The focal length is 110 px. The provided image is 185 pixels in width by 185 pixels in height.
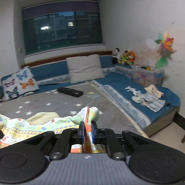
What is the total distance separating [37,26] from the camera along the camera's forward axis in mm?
2005

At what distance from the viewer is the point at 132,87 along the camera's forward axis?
1.230 meters

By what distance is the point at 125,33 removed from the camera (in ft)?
5.529

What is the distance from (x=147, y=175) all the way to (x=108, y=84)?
1.439 metres

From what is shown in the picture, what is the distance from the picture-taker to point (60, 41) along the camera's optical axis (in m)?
2.340

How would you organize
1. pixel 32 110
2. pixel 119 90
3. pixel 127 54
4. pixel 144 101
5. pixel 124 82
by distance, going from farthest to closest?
pixel 127 54, pixel 124 82, pixel 119 90, pixel 144 101, pixel 32 110

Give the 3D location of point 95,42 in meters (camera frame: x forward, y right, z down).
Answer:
(2.619, 0.089, -1.340)

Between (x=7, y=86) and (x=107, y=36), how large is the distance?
2403 mm

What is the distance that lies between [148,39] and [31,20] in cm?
263.4

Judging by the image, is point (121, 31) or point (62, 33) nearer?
point (121, 31)

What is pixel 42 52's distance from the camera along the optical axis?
7.029 ft

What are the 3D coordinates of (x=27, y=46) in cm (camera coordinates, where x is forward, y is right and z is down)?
(209.4, -159.8, -118.8)

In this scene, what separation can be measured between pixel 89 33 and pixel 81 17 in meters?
0.509

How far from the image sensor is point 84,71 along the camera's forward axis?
5.710ft

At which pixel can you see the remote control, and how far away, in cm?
[70, 91], 49.4 cm

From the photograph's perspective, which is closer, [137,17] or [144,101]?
[144,101]

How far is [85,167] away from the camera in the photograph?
0.044 meters

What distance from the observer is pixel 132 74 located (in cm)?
152.3

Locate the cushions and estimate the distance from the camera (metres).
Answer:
(85, 68), 1.750 metres
